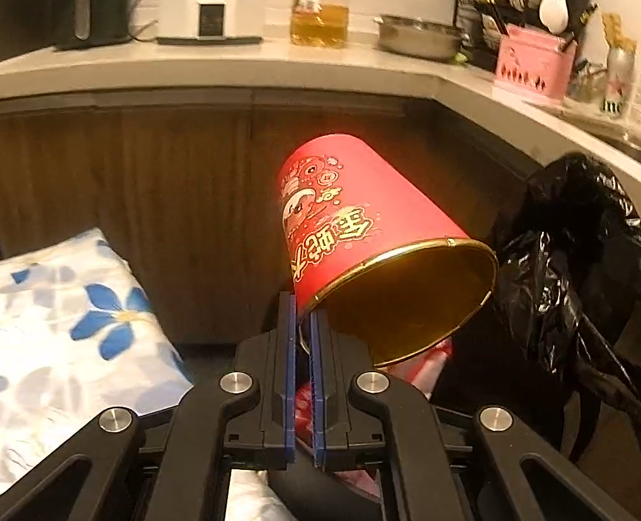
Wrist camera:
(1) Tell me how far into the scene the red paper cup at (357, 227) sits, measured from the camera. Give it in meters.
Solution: 0.12 m.
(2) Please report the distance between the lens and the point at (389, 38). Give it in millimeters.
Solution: 956 mm.
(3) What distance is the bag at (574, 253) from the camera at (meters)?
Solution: 0.15 m.
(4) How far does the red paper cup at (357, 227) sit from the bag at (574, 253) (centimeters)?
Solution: 11 cm.
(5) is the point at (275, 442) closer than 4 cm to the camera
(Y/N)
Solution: N.
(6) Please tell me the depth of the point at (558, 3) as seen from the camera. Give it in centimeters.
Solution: 67 cm.
